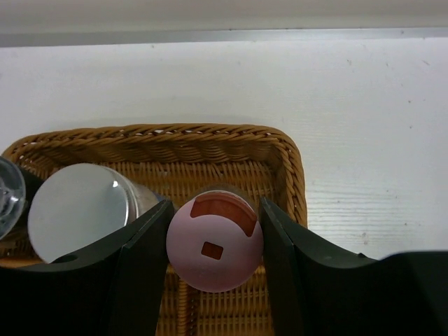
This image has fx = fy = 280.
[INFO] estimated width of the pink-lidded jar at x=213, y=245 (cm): 4
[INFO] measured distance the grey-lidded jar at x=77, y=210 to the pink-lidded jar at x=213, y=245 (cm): 8
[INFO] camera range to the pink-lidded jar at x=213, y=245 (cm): 12
